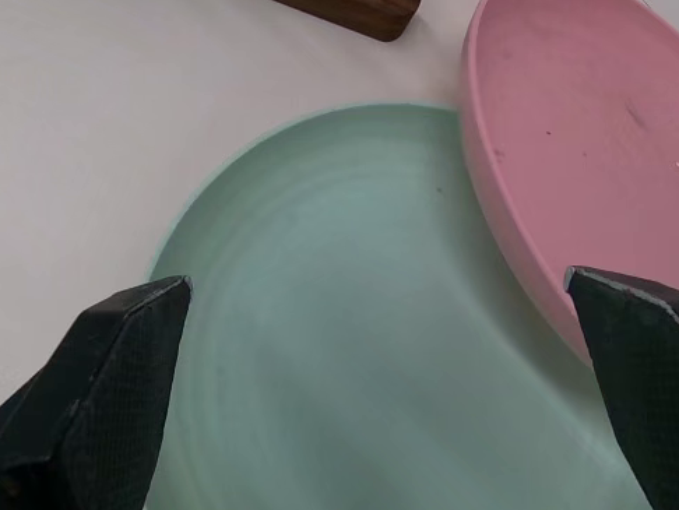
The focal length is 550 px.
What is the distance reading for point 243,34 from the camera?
0.698ft

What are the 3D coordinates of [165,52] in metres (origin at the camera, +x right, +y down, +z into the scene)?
(-0.065, -0.076, 0.202)

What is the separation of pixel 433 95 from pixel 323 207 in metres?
0.07

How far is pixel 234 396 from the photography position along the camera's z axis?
17.2cm

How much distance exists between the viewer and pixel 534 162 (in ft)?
0.74

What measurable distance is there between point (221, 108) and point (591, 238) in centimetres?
15.5

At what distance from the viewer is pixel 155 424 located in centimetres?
8.3

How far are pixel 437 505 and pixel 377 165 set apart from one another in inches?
4.64

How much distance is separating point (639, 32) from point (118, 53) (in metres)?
0.23

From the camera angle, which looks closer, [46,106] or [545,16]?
[46,106]

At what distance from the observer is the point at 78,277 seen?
174 millimetres

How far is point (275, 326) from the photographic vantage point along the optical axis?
182 millimetres

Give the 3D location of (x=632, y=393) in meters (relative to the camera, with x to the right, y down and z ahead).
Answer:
(0.044, 0.021, 0.084)

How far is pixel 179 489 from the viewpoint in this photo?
15.4 cm

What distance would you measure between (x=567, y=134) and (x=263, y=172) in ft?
0.44

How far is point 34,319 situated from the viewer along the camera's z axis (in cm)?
16.8

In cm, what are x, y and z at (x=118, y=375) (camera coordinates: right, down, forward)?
(-2.8, 1.5, 7.0)

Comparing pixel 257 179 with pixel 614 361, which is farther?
pixel 257 179

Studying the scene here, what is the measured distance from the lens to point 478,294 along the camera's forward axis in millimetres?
205

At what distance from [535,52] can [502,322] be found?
0.399 ft

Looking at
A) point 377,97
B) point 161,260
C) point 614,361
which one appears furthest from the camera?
point 377,97

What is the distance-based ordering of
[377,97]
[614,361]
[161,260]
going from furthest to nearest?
[377,97] > [161,260] > [614,361]

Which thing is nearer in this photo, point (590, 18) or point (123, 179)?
point (123, 179)
